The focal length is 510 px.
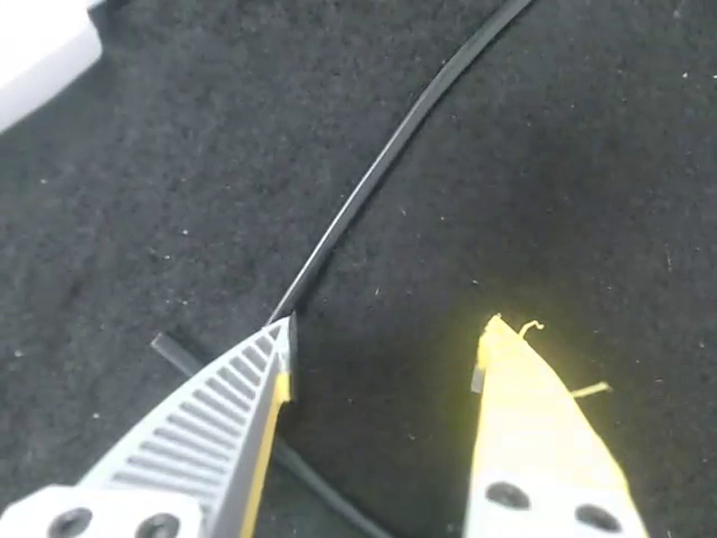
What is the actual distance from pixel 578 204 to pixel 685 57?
0.200ft

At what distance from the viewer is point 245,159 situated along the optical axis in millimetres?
129

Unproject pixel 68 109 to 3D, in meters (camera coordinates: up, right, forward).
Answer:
(0.036, -0.066, 0.122)

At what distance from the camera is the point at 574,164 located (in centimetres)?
14.8

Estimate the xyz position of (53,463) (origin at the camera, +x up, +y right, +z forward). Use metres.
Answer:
(-0.046, -0.067, 0.117)

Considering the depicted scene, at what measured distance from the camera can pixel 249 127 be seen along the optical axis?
0.425ft

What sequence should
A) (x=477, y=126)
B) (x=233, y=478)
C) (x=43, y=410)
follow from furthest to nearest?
(x=477, y=126), (x=43, y=410), (x=233, y=478)

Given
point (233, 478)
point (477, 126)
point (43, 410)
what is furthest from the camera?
point (477, 126)

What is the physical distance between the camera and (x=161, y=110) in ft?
0.412

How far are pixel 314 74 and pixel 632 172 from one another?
3.83 inches

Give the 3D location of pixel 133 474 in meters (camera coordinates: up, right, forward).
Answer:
(-0.033, -0.033, 0.080)

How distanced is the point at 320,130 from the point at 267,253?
35 millimetres

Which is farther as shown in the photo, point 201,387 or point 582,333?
point 582,333

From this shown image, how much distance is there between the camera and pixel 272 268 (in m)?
0.129

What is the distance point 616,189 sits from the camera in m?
0.150

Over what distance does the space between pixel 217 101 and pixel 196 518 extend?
0.316 feet

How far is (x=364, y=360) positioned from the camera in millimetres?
133

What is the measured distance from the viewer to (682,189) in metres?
0.155

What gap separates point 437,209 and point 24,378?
4.29 inches

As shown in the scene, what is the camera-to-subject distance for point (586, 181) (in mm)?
148

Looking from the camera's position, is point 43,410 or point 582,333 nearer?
point 43,410

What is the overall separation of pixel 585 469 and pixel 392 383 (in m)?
0.060
